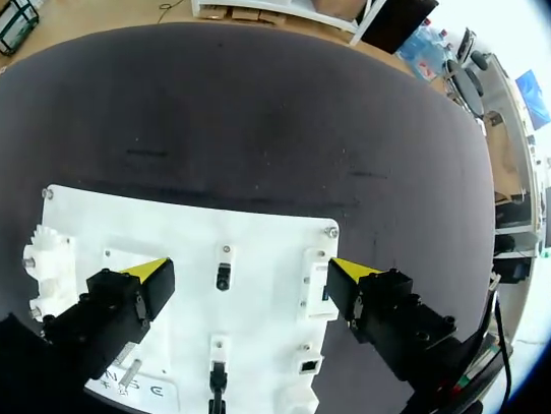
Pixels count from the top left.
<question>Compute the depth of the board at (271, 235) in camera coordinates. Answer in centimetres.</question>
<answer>17.0 centimetres from the camera.</answer>
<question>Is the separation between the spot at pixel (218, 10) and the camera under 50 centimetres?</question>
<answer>no</answer>
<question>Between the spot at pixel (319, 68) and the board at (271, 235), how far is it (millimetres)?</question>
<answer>Somewhere around 189 millimetres.</answer>
